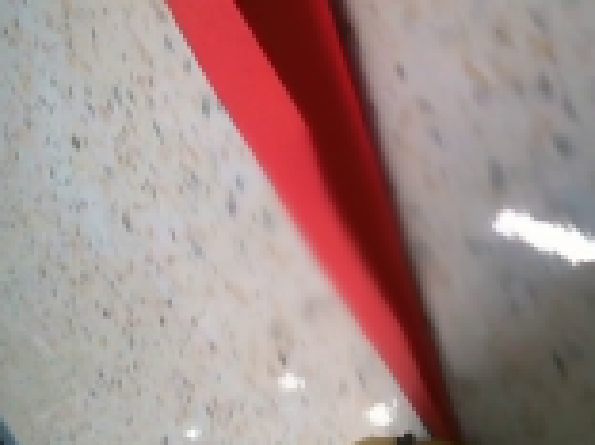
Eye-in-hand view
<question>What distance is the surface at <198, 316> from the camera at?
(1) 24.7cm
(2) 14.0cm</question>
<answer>2</answer>
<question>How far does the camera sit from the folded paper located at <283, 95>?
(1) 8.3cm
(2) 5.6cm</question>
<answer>1</answer>
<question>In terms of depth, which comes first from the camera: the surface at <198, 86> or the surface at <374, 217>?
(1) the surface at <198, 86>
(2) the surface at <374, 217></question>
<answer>2</answer>
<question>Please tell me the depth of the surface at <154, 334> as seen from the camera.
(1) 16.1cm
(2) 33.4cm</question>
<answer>1</answer>
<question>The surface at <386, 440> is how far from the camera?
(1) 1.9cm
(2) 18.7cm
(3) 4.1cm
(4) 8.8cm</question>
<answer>4</answer>
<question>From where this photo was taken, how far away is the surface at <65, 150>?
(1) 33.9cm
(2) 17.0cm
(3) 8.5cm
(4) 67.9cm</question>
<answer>2</answer>
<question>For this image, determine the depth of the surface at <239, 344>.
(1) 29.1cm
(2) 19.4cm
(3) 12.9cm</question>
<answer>3</answer>
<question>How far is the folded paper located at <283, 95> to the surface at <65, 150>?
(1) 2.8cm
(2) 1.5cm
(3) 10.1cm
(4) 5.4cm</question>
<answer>3</answer>
